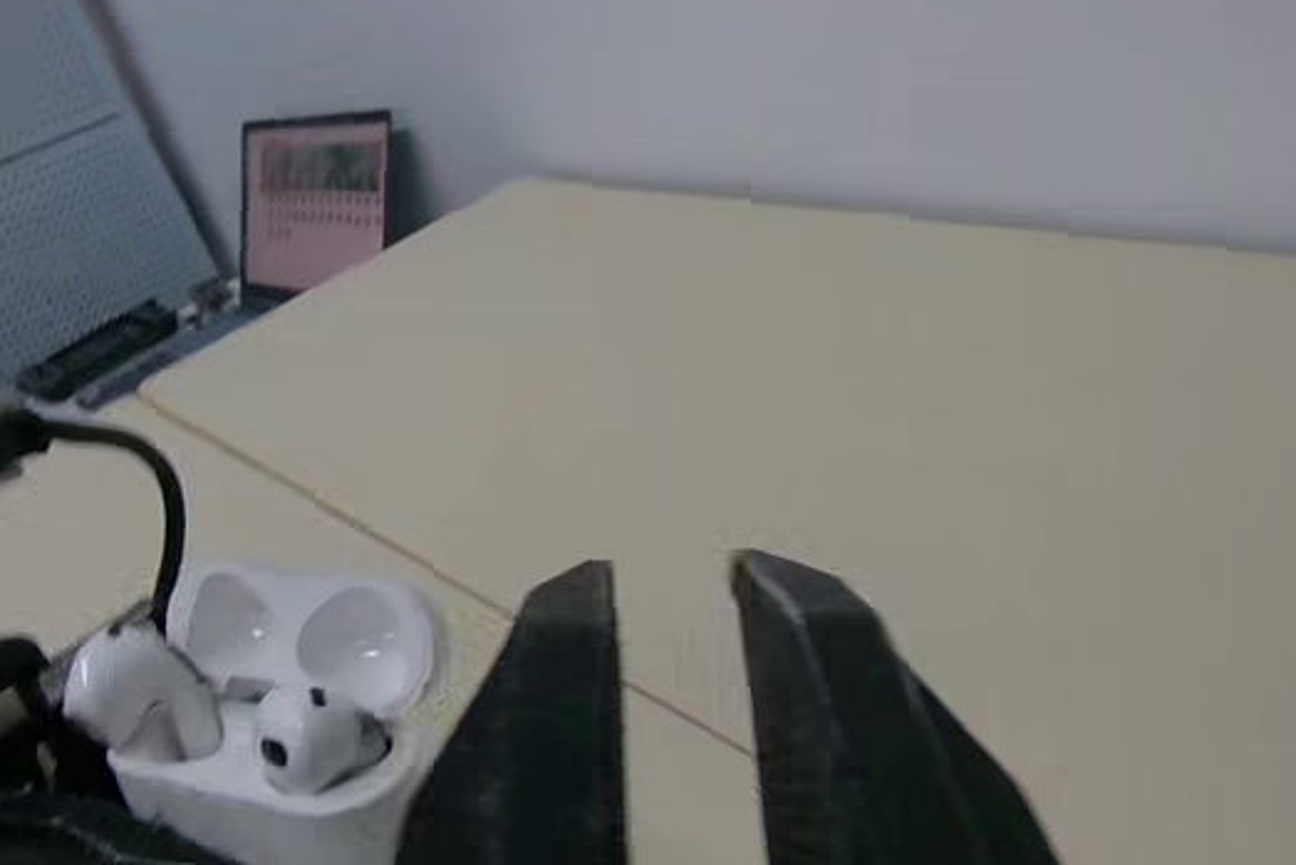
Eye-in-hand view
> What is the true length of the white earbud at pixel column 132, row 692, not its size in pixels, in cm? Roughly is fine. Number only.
3
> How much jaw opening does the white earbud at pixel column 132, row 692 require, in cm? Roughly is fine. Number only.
2
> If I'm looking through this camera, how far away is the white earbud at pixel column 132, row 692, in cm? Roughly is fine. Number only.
15
